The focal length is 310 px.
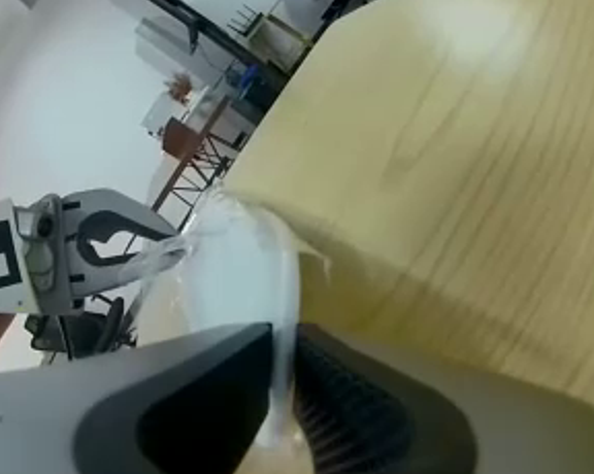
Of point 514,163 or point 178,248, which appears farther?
point 178,248

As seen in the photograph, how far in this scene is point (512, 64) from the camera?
5.48 inches

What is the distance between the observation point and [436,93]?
0.186 m

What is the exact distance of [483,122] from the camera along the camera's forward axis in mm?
146

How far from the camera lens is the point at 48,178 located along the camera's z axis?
2474 millimetres

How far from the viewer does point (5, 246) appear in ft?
0.608

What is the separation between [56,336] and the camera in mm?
2387

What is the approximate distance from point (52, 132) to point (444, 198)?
335.0 centimetres

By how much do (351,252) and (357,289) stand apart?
0.086ft

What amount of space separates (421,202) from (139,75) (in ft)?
10.235

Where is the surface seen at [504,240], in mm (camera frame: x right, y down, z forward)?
(85, 4, 117)

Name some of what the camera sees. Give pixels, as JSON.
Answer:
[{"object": "white footwear", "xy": [227, 256]}]

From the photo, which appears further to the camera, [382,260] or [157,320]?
[157,320]

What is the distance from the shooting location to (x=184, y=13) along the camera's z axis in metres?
0.948

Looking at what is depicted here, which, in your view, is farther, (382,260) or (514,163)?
(382,260)

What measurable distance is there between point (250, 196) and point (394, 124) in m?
0.208

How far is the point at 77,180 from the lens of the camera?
8.485 feet

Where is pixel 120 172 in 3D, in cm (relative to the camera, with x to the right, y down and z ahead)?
(-169.4, -57.2, 270.0)
